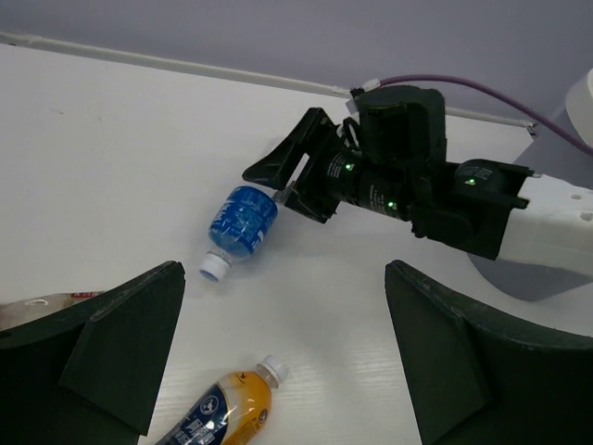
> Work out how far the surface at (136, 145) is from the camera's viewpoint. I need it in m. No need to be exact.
The camera is 0.52 metres from the surface at (136, 145).
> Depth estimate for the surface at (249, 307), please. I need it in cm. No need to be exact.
Roughly 44 centimetres from the viewpoint.
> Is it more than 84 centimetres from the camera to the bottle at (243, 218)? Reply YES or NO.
NO
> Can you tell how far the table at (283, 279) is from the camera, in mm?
The table at (283, 279) sits about 477 millimetres away.
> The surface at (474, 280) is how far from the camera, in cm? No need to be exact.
Estimated at 57 centimetres.
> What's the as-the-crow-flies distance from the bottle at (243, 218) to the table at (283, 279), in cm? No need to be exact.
Estimated: 11 centimetres.
